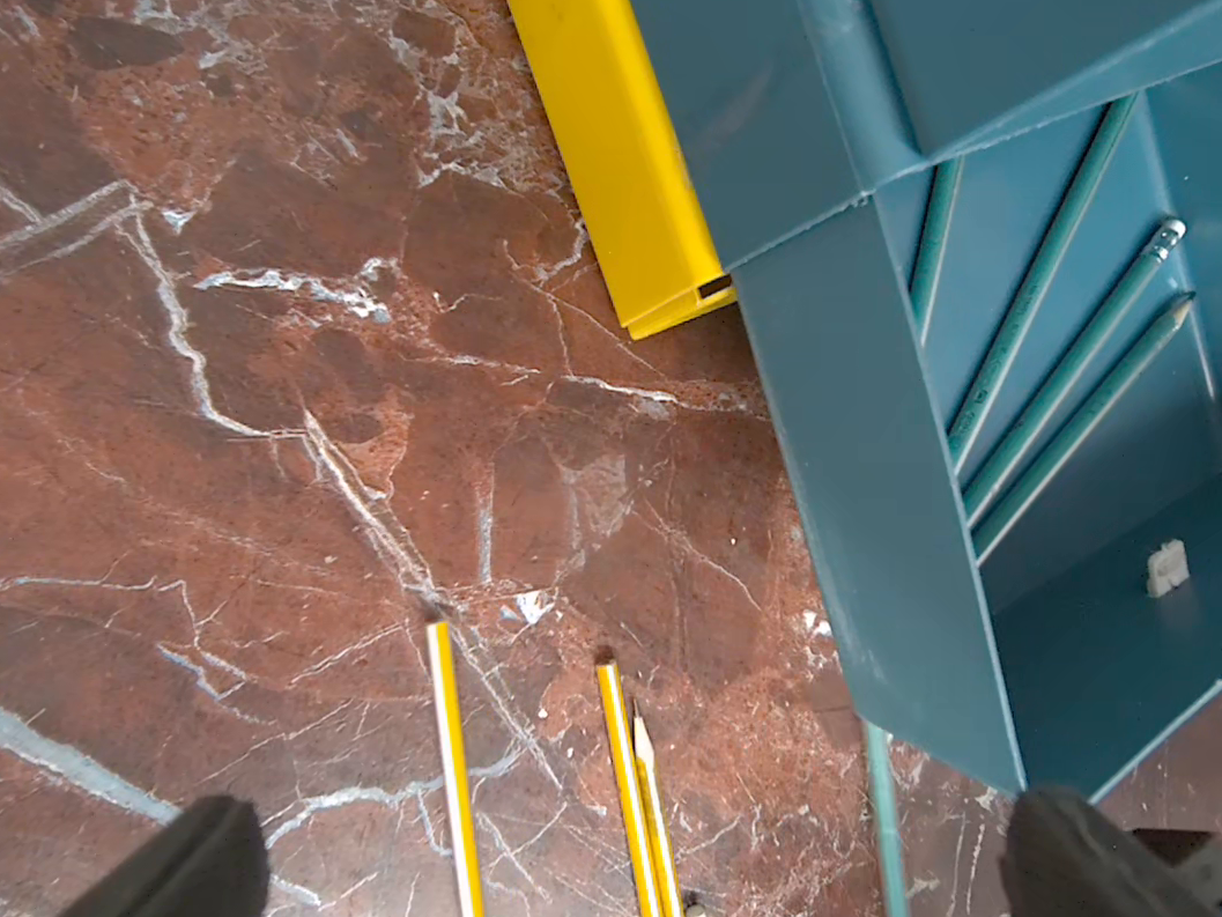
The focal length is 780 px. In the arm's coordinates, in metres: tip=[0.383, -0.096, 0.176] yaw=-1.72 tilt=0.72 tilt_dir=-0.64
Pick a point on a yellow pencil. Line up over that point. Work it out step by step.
Yellow pencil: at (441, 630)
Where the gripper would land: (435, 643)
Gap right in the picture ≈ 0.002 m
Gap up in the picture ≈ 0.003 m
Picture right, in the arm's axes = (cos(yaw), sin(yaw)) = (cos(-1.72), sin(-1.72)) = (-0.149, -0.989)
Picture up, in the arm's axes = (-sin(yaw), cos(yaw)) = (0.989, -0.149)
Move = gap right × picture right + gap up × picture up = 0.002 × (-0.149, -0.989) + 0.003 × (0.989, -0.149) = (0.003, -0.002) m
Goal = tip + move = (0.383, -0.096) + (0.003, -0.002) = (0.386, -0.098) m
Distance to move = √(0.003² + (-0.002)²) = 0.004 m
Already lined up (within 0.02 m)? 0.004 < 0.02, so yes
